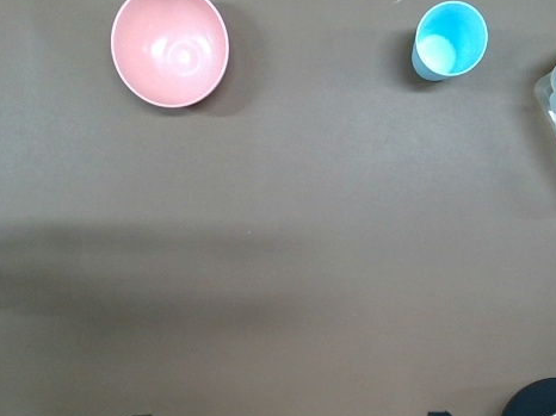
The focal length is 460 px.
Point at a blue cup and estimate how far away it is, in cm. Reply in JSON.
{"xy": [452, 31], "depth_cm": 54.0}
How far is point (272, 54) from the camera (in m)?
0.570
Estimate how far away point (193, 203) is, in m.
0.603
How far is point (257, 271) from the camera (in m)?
0.617
